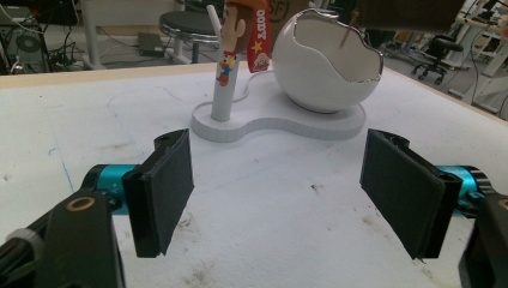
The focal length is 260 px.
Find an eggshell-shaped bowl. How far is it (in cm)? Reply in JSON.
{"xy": [327, 64], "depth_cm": 26.8}
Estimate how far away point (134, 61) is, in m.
1.841
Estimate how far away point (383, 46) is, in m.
3.525
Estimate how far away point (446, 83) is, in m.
2.932
